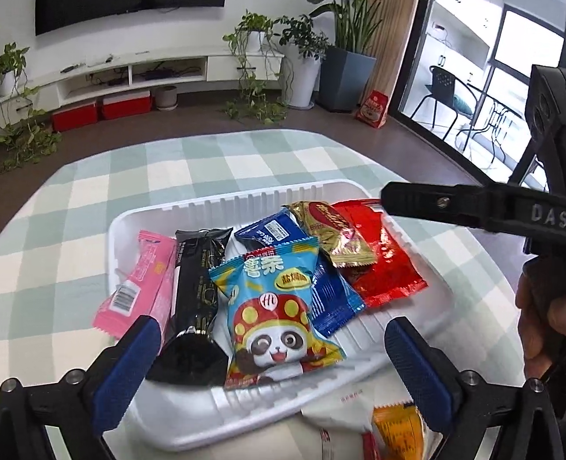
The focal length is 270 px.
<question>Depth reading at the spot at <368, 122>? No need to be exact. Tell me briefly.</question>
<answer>It's about 201 centimetres away.</answer>
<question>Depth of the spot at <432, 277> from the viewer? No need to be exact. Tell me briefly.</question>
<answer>23 centimetres, roughly.</answer>
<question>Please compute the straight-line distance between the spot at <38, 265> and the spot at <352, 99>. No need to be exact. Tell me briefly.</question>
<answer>~232 centimetres</answer>
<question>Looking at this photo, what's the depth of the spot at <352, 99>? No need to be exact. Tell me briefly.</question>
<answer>It's about 204 centimetres away.</answer>
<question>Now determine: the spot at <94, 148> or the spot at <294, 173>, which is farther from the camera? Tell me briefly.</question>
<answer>Probably the spot at <94, 148>.</answer>
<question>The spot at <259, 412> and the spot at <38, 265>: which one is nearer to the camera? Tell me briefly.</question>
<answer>That would be the spot at <259, 412>.</answer>
